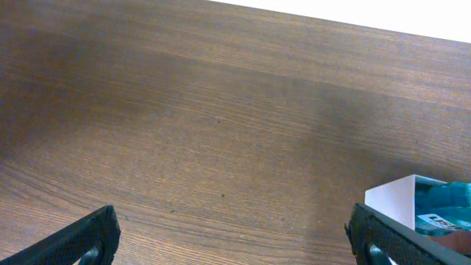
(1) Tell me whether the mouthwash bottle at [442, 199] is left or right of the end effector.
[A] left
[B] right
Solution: [B]
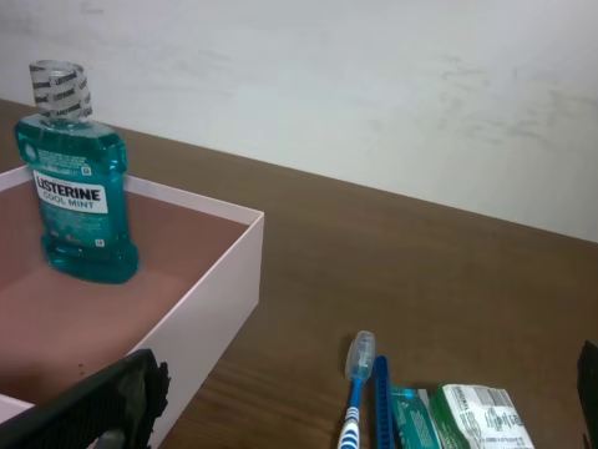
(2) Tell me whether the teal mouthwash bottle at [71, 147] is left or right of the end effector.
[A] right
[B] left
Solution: [B]
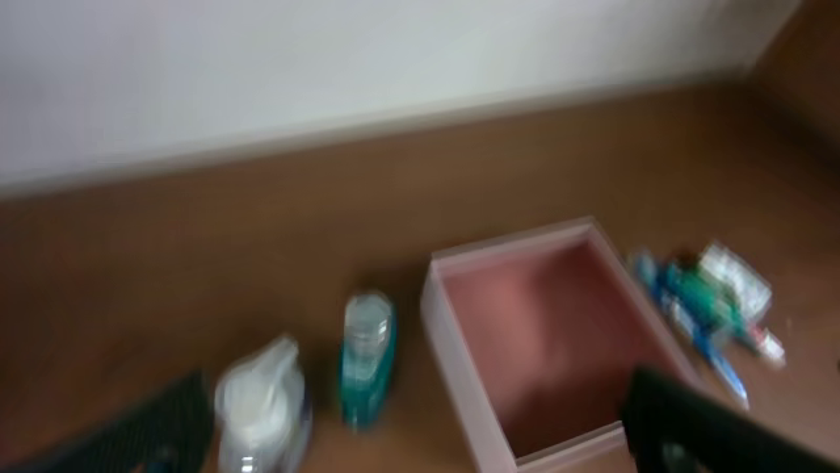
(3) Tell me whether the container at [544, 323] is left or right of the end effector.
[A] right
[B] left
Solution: [A]
